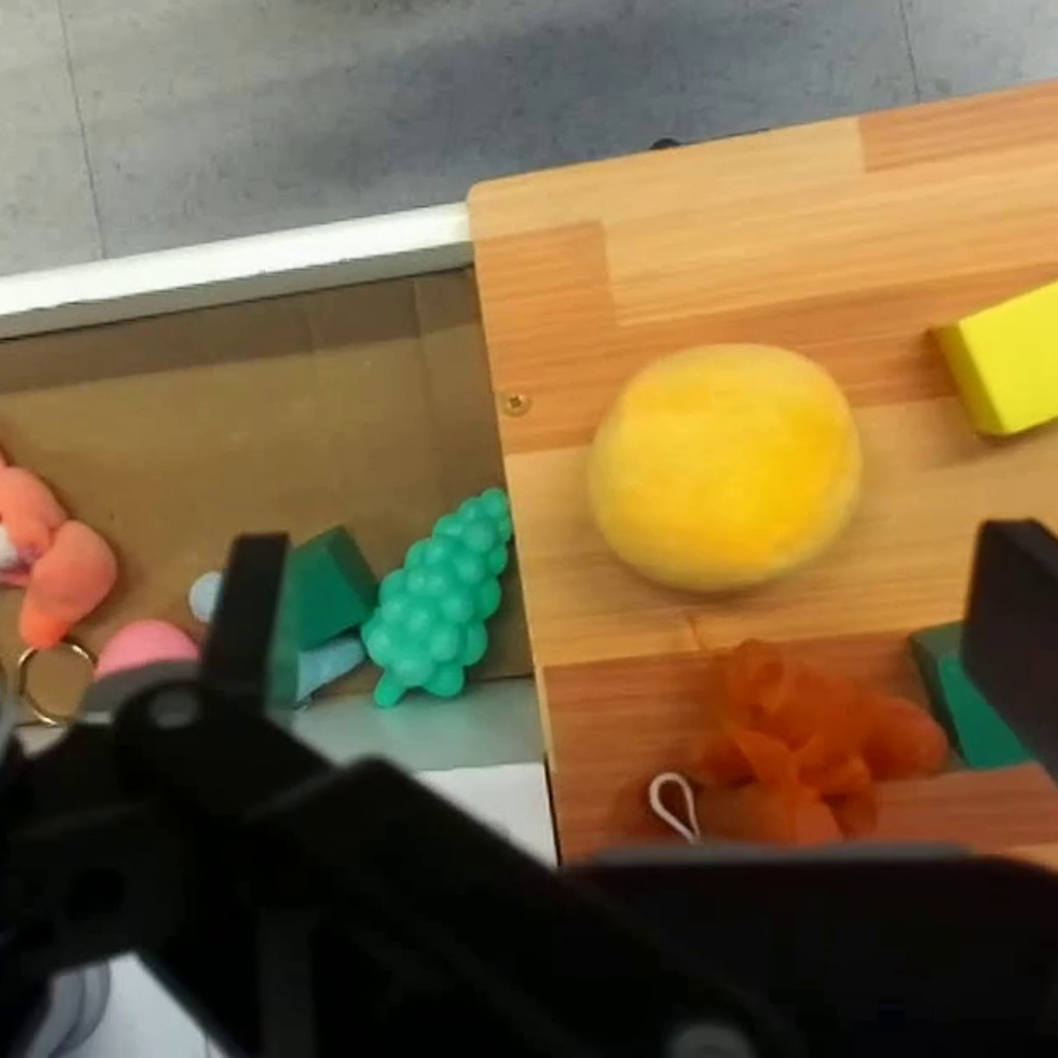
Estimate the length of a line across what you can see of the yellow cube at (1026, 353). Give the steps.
Actual span: about 3.0 cm
Opposite edges: (1006, 302), (1053, 419)
Span in the image = sqrt((1053 - 1006)^2 + (419 - 302)^2) = 126 px
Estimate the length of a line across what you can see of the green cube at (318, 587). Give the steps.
Actual span: about 3.5 cm
Opposite edges: (296, 546), (342, 633)
Span in the image = sqrt((342 - 296)^2 + (633 - 546)^2) = 98 px
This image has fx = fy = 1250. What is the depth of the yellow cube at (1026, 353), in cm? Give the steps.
Distance from the camera = focal length * actual span / span in the image = 1250 * 3.0 / 126 = 29.8 cm
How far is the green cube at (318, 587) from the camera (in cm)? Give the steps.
Distance from the camera = focal length * actual span / span in the image = 1250 * 3.5 / 98 = 44.6 cm
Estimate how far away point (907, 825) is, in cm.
33.8
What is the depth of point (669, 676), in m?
0.346
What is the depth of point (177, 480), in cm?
46.7
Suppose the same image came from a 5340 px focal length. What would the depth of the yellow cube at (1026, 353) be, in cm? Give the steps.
Distance from the camera = focal length * actual span / span in the image = 5340 * 3.0 / 126 = 127.1 cm
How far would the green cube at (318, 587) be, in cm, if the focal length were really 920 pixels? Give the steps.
Distance from the camera = focal length * actual span / span in the image = 920 * 3.5 / 98 = 32.9 cm
